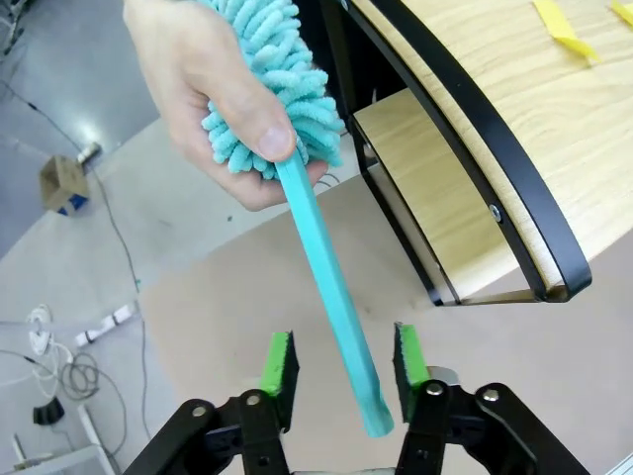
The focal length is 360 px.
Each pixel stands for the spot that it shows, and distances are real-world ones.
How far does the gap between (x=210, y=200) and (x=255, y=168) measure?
4.689 feet

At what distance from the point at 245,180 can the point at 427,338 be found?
35.4 cm

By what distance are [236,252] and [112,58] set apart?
6.047 feet

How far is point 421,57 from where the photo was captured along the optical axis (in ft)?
0.428

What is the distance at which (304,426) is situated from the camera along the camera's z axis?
1.457 feet

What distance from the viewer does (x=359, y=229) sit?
1.563 ft

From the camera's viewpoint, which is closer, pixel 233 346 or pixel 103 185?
pixel 233 346

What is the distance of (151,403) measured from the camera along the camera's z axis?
1.397 meters

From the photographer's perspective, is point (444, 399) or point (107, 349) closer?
point (444, 399)

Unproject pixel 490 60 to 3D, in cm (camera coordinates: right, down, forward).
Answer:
(7.6, -8.1, 13.4)

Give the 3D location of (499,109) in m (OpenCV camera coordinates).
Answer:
(0.075, -0.056, 0.130)

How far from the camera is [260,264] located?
49.2cm

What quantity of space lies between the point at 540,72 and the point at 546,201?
6.7 cm

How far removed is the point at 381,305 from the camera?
0.454m

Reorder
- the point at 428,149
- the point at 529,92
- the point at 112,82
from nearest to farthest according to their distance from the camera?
the point at 529,92 → the point at 428,149 → the point at 112,82

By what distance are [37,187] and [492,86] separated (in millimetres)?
2439

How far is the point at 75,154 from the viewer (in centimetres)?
175.6

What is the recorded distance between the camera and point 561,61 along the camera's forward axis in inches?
5.02

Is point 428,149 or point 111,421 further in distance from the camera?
point 111,421

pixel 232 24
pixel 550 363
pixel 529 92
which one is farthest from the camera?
pixel 550 363

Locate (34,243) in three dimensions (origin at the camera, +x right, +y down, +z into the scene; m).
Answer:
(-1.769, 0.005, 1.720)

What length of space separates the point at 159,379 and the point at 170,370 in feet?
3.676

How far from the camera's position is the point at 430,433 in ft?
0.271
